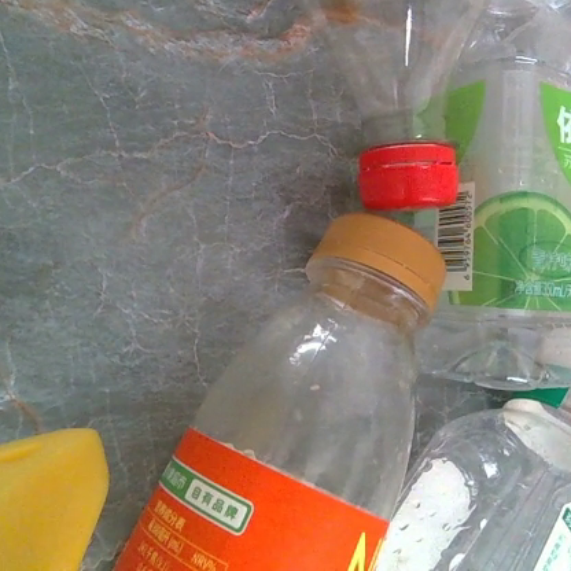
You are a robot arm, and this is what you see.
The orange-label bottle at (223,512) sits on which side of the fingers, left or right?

left

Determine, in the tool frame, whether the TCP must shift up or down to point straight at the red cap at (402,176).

up

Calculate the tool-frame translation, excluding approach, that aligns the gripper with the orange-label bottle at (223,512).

left 30 millimetres, down 25 millimetres

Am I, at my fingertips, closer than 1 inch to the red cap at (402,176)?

no

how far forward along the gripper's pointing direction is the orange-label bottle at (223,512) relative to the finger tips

approximately 5 millimetres

